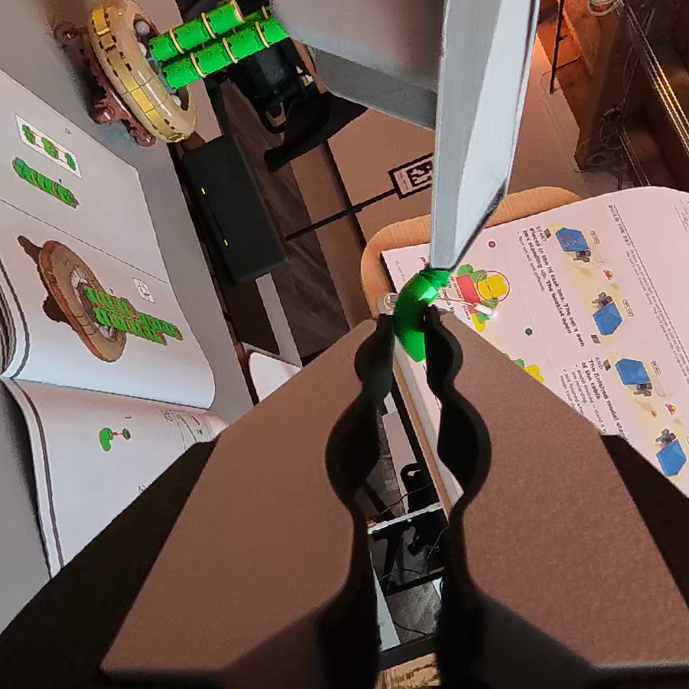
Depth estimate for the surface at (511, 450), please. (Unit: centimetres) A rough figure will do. 9 centimeters
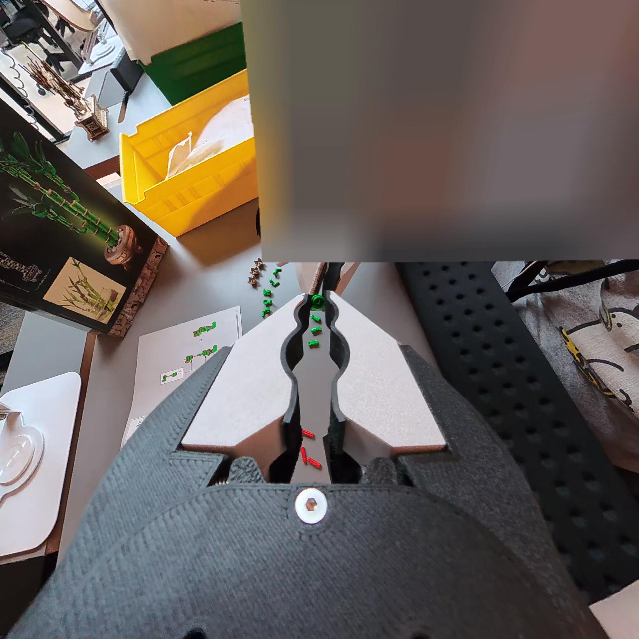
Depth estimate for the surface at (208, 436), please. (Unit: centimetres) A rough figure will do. 7 centimeters
